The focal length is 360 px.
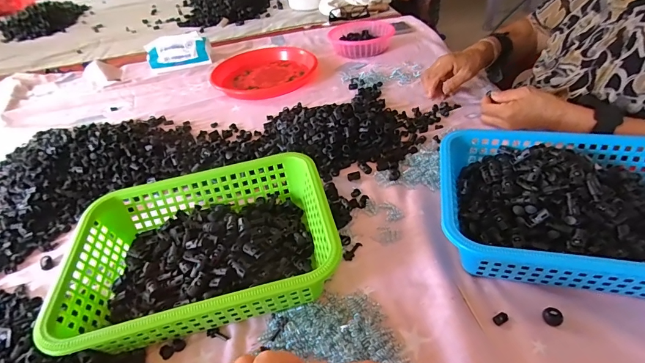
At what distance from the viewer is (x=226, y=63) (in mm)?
895

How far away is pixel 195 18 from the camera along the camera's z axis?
131.6 centimetres

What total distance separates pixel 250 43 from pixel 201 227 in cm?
78.5

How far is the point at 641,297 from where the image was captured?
37.1 centimetres

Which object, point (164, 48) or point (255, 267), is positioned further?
point (164, 48)

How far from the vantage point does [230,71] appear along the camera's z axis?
2.930ft

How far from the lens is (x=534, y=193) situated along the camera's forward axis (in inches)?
16.33

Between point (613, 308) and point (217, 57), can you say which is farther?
point (217, 57)

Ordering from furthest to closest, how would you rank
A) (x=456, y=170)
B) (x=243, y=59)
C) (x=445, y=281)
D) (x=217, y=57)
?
(x=217, y=57)
(x=243, y=59)
(x=456, y=170)
(x=445, y=281)

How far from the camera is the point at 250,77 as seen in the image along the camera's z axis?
90.1 centimetres

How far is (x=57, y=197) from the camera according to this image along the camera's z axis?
1.905 ft

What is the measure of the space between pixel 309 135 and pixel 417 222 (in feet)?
0.784

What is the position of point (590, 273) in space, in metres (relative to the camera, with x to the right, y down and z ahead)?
(0.268, 0.092, 0.360)

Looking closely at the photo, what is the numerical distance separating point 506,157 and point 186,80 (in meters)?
0.777

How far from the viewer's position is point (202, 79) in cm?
91.8

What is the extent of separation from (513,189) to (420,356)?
0.726 feet

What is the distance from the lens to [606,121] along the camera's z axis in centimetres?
52.8

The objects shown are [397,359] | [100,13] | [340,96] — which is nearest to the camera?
[397,359]

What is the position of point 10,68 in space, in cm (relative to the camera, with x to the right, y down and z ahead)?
(-94.6, -34.2, 109.5)

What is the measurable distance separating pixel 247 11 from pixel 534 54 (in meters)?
0.936

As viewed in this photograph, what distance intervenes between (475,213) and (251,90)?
59.1 centimetres

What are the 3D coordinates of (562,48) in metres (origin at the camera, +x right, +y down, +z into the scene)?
(0.440, -0.244, 0.659)

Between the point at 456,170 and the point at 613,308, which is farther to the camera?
the point at 456,170
